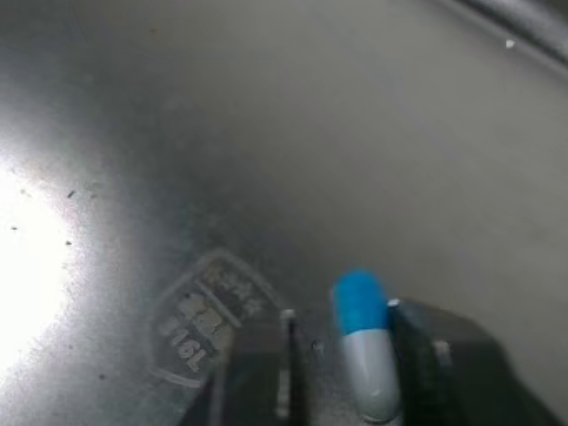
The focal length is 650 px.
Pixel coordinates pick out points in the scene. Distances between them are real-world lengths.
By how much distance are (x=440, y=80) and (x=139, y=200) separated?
0.06 m

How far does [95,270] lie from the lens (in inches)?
4.55

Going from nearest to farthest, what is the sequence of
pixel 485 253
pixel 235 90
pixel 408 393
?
pixel 408 393 < pixel 485 253 < pixel 235 90

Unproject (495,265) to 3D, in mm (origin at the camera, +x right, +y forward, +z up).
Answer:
(36, 109, -9)

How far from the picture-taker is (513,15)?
0.14 metres

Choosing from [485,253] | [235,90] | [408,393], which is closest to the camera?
[408,393]

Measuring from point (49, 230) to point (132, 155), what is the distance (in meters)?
0.02

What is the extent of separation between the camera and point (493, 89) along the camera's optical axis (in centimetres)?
13.1

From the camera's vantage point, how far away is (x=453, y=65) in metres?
0.14

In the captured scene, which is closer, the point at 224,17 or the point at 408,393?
the point at 408,393

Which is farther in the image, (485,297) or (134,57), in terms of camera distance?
(134,57)

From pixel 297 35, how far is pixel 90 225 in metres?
0.06

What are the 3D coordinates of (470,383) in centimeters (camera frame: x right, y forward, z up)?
(2.1, 7.3, -1.9)

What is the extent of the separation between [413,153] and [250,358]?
58mm

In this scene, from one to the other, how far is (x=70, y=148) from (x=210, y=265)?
0.04 m

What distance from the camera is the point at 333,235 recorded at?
0.12 m

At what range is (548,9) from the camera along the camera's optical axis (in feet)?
0.44

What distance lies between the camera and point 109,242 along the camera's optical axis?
0.12 meters

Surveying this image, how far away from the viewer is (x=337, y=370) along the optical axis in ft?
0.33

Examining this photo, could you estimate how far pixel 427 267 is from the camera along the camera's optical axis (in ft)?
0.36

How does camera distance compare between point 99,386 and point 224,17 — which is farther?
point 224,17

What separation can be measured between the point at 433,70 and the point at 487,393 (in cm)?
8.1

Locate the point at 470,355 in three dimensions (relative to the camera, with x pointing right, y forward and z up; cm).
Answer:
(2.3, 7.9, -1.8)
